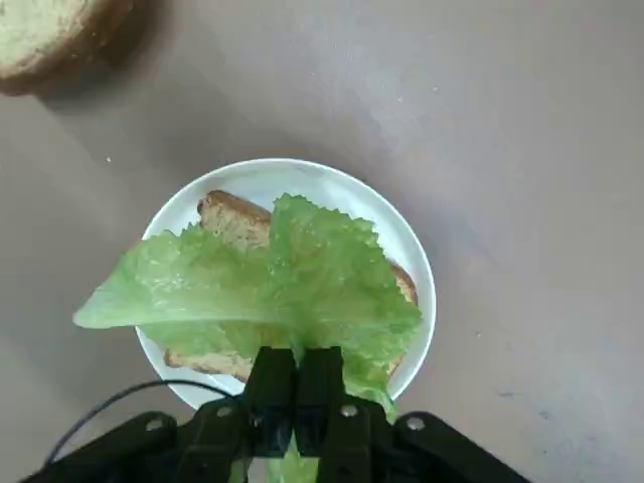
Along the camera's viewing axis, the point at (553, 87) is 21.3 cm out.
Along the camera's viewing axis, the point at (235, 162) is 23.2 cm out.
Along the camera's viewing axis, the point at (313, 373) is 12.4 cm out.
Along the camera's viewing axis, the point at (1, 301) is 26.5 cm out.
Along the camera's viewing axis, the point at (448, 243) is 24.0 cm out.
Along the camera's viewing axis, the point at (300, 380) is 12.2 cm out.
